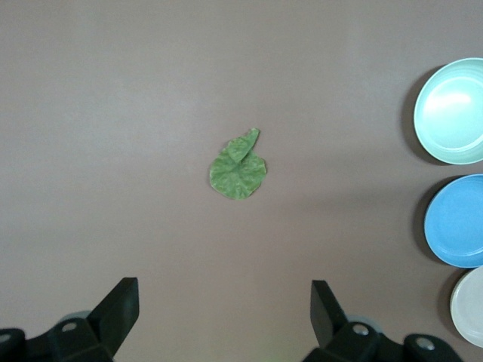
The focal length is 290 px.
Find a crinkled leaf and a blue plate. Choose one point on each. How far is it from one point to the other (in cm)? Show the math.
Crinkled leaf: pixel (237, 171), depth: about 59.9 cm
Blue plate: pixel (453, 222), depth: about 60.5 cm
Gap across the image: about 46.4 cm
Depth gap = 60.5 - 59.9 = 0.6 cm
Total distance = sqrt(gap across the image^2 + depth gap^2) = sqrt(46.4^2 + 0.6^2) = 46.4 cm
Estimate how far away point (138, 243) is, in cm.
62.6
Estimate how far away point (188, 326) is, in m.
0.654
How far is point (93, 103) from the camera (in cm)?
58.3
